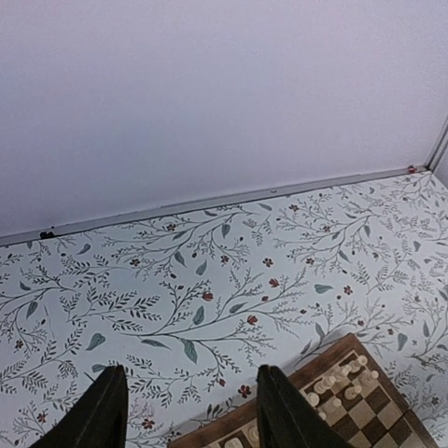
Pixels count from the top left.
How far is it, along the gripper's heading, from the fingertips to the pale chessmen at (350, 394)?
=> ~13.7 cm.
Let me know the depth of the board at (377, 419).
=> ~29.9 cm.
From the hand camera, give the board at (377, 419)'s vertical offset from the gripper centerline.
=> Down by 27.0 cm.
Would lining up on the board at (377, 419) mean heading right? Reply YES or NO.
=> YES.
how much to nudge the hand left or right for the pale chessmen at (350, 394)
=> Right by 19.9 cm.
